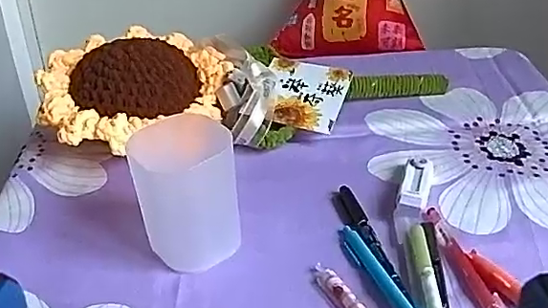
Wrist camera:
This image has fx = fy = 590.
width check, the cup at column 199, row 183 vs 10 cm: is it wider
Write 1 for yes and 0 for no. 0
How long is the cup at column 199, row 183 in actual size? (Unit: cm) 11.4
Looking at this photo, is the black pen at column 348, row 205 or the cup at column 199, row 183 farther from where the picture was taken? black pen
